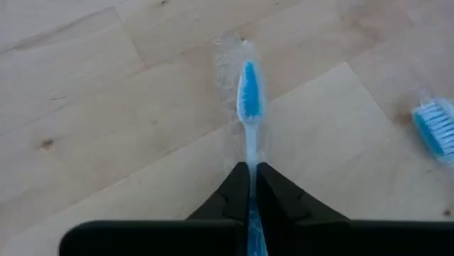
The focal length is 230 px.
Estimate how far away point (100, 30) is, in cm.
10.7
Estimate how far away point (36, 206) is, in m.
0.093
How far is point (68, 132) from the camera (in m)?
0.101
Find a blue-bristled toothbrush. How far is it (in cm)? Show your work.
Location: (433, 116)
Edge pixels: (433, 98), (433, 153)
Size in pixels = 153 − 98 = 55 px
Real size ≈ 2.7 cm
Depth = focal length × real size ÷ size in pixels = 230 × 2.7 ÷ 55 = 11.3 cm
